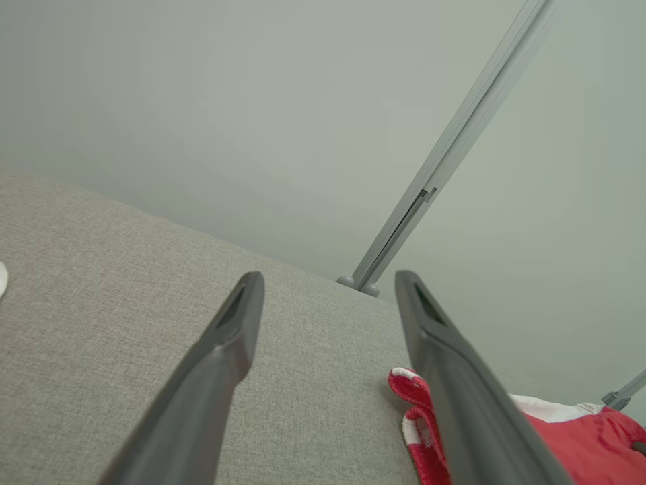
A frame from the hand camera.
Query: Work out whether the spot at x=522, y=170 or the spot at x=352, y=340 is the more distant one.
Result: The spot at x=522, y=170.
Query: Report the depth value at the spot at x=201, y=68. A rough figure will do.
Result: 0.55 m.
Query: Tell me which of the spot at x=315, y=160 and the spot at x=117, y=408 sits nearer to the lens.
Result: The spot at x=117, y=408.
Query: How far is the spot at x=201, y=68 to the spot at x=582, y=166? A rough figure will do.
Result: 0.76 m.
Query: Now find how far the spot at x=117, y=408 is from the spot at x=315, y=160. A rough figure will do.
Result: 0.53 m.
Query: Tell me how far into the scene the spot at x=140, y=197 sits, measured from the camera. A rough figure will do.
Result: 0.64 m.
Query: Could you estimate how far the spot at x=582, y=166 is from the camera? A rough figure will do.
Result: 0.66 m.
